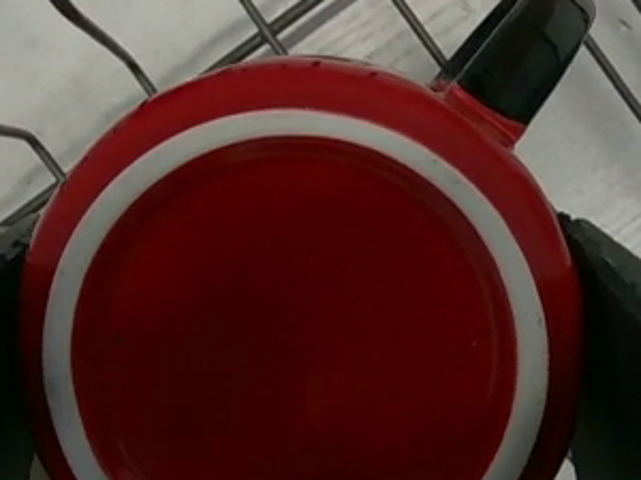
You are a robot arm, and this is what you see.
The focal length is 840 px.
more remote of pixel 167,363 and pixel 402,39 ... Pixel 402,39.
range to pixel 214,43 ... 218 millimetres.
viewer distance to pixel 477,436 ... 117 millimetres.
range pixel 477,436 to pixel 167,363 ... 44 millimetres.
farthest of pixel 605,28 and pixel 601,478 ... Pixel 605,28.
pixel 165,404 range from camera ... 120 millimetres.
